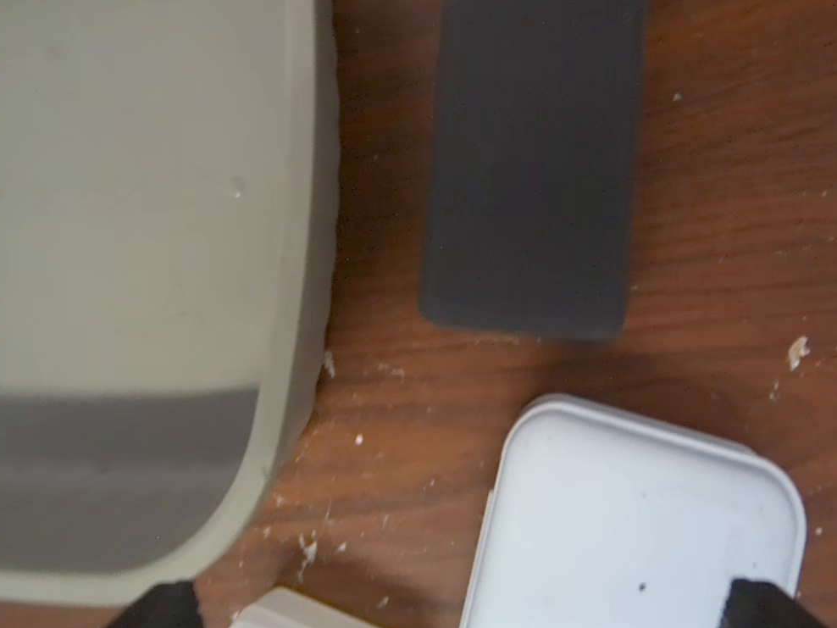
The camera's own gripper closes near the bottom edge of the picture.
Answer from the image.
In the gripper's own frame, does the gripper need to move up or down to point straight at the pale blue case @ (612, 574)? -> Move the gripper down.
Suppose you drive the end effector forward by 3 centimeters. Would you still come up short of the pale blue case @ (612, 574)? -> yes
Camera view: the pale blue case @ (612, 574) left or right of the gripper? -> Should be right.
